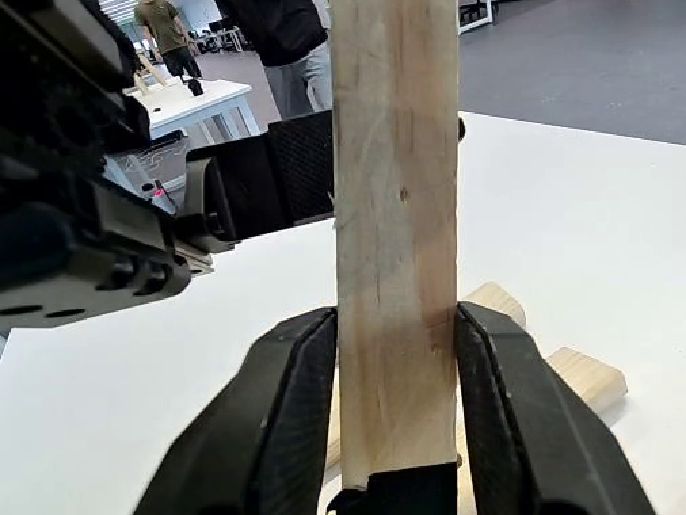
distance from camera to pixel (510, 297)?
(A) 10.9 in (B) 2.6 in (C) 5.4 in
A
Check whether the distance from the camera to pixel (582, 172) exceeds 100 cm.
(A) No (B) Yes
A
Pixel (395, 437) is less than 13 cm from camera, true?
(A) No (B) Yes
B
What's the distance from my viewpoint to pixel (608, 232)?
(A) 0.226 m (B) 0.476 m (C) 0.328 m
C
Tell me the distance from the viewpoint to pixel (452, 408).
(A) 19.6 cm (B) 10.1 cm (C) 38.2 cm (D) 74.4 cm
B
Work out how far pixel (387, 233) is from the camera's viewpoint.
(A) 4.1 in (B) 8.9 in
A
